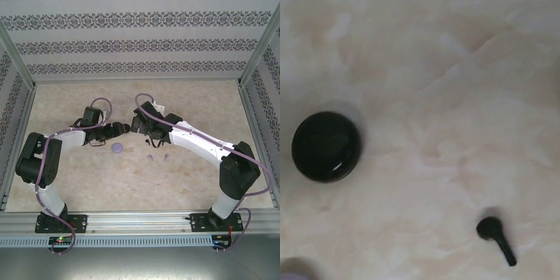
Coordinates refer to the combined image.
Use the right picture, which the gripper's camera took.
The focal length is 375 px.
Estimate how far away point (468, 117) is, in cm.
24.7
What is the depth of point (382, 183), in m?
0.254
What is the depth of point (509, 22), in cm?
25.0
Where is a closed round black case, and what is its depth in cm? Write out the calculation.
Pixel: (326, 146)
Endpoints: (326, 111), (326, 182)
Size in the image = 182 - 111 = 71 px
True size ≈ 4.8 cm
Distance from the camera = focal length × true size / size in the image = 375 × 4.8 / 71 = 25.4 cm
